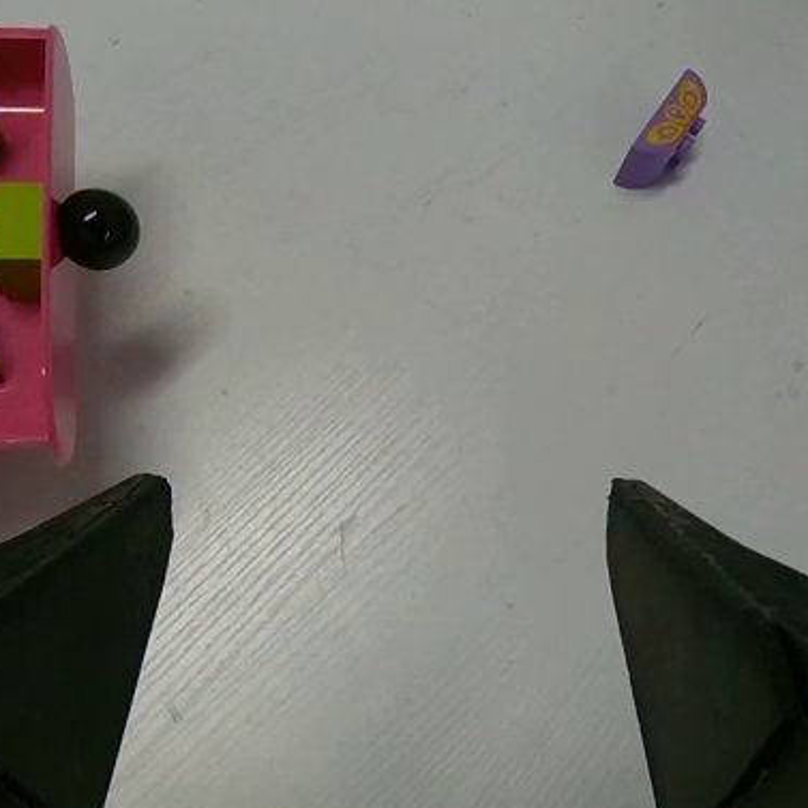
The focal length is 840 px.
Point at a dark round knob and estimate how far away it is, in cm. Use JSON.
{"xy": [99, 223], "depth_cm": 30.4}
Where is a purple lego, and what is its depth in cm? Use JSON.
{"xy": [667, 138], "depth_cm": 41.7}
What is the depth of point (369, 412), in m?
0.387
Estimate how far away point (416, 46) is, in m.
0.467
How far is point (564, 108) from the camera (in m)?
0.460
